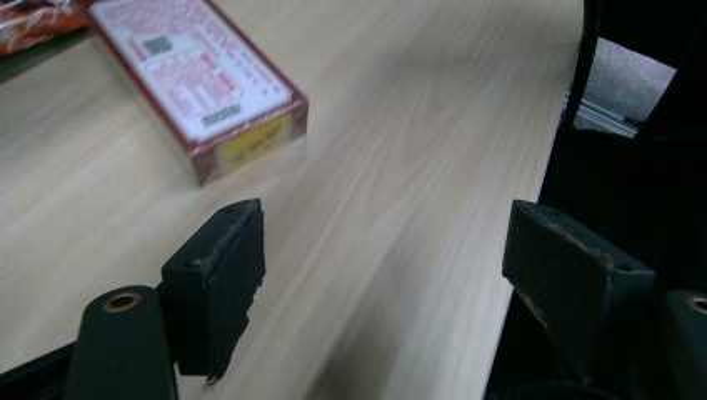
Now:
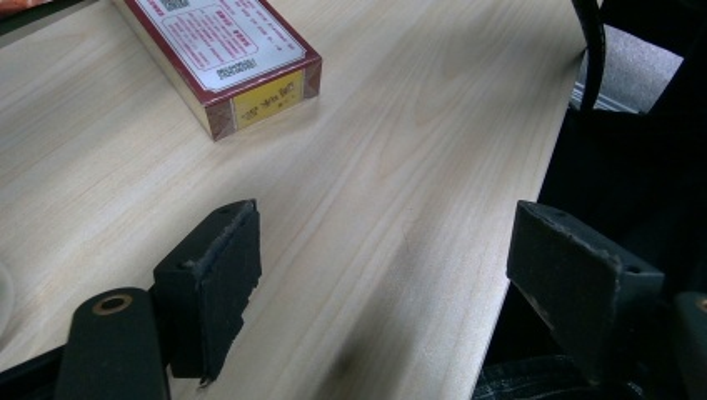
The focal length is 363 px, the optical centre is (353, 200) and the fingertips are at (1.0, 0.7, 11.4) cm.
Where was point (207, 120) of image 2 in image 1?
[193, 168]
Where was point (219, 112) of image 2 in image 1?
[204, 160]
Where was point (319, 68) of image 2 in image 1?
[306, 109]
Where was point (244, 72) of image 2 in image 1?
[229, 118]
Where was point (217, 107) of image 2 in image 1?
[202, 157]
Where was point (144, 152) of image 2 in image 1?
[129, 201]
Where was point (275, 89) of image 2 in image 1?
[262, 133]
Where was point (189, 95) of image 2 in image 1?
[173, 144]
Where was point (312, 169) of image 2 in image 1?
[302, 212]
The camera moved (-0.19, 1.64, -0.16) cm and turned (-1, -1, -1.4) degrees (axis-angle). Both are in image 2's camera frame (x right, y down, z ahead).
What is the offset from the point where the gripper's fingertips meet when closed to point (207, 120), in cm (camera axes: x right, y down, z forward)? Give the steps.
Match in image 1: (193, 168)
Lens distortion: small
Without the rotation = (193, 168) rotated by (1, 1, 1.4) degrees = (201, 158)
Shift in y = 158 - 120 = 38 px
Pixels from centre = 158 - 200 = -42 px
Depth = (focal length * move down - pixels from centre * move ahead) / shift = (363 * 1.64 - (-42) * (-0.16)) / 38 = (595.32 - 6.72) / 38 = 588.6 / 38 = 15.5 cm
Right of the camera = (x - centre x) * depth / focal length = (207 - 353) * 15.5 / 363 = -6.2 cm
Down from the camera = (y - centre y) * depth / focal length = (120 - 200) * 15.5 / 363 = -3.4 cm
Offset = (right, down, depth) - fingertips = (-6.2, -3.4, 15.5) - (1.0, 0.7, 11.4) = (-7.2, -4.1, 4.1) cm
Between the fingers? no
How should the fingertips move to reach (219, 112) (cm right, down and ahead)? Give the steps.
Match in image 1: (204, 160)
Lens distortion: small
Without the rotation = (204, 160) rotated by (1, 1, 1.4) degrees = (212, 150)
Shift in y = 150 - 112 = 38 px
Pixels from centre = 150 - 200 = -50 px
Depth = (focal length * move down - pixels from centre * move ahead) / shift = (363 * 1.64 - (-50) * (-0.16)) / 38 = (595.32 - 8) / 38 = 587.32 / 38 = 15.5 cm
Right of the camera = (x - centre x) * depth / focal length = (219 - 353) * 15.5 / 363 = -5.7 cm
Down from the camera = (y - centre y) * depth / focal length = (112 - 200) * 15.5 / 363 = -3.8 cm
Offset = (right, down, depth) - fingertips = (-5.7, -3.8, 15.5) - (1.0, 0.7, 11.4) = (-6.7, -4.5, 4.1) cm
Between the fingers? no
